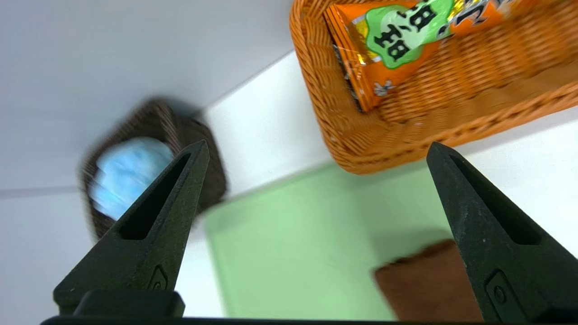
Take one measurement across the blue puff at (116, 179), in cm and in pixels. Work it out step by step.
Physical size ~ 14.4 cm
Endpoints: (94, 204), (154, 139)
Size in pixels = sqrt((154 - 94)**2 + (204 - 139)**2) = 88 px
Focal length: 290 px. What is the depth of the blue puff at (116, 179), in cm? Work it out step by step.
Distance from the camera = focal length * physical size / size in pixels = 290 * 14.4 / 88 = 47.5 cm
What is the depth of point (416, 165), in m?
0.32
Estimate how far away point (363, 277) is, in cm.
35.1
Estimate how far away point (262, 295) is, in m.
0.43
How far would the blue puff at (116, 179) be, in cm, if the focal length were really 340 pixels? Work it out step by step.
Distance from the camera = focal length * physical size / size in pixels = 340 * 14.4 / 88 = 55.6 cm
